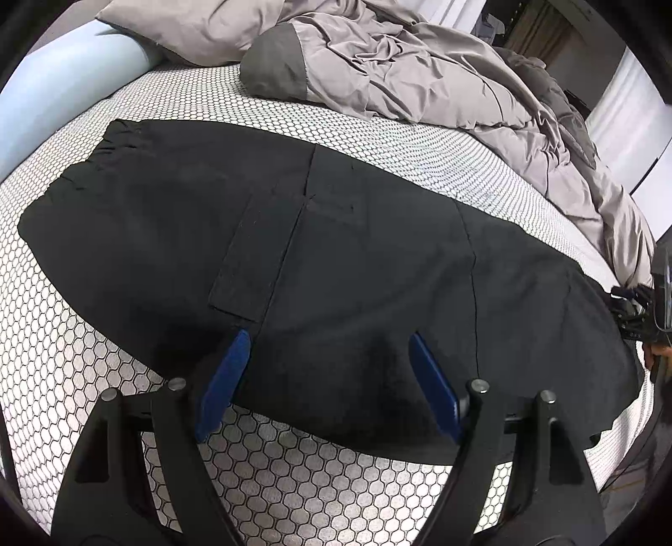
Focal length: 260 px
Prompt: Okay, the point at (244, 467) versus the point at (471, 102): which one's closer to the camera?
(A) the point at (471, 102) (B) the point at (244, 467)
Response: B

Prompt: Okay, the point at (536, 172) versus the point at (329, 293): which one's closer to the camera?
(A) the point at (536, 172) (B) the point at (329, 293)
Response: B

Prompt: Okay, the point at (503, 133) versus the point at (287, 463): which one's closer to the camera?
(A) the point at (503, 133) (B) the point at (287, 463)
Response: B

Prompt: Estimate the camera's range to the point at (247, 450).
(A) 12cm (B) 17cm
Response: A

